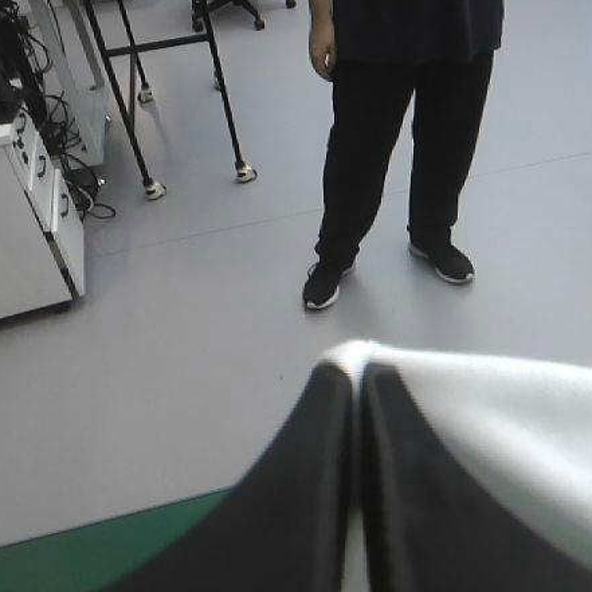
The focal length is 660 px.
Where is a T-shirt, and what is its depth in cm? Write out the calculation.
Position in the image: (408, 4)
Opposite edges: (334, 5), (502, 5)
Apparent size = 502 - 334 = 168 px
True size ≈ 38.1 cm
Depth = focal length · true size / apparent size = 660 · 38.1 / 168 = 149.7 cm
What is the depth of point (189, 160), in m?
2.763
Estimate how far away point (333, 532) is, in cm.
7.2
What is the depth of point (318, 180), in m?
2.533
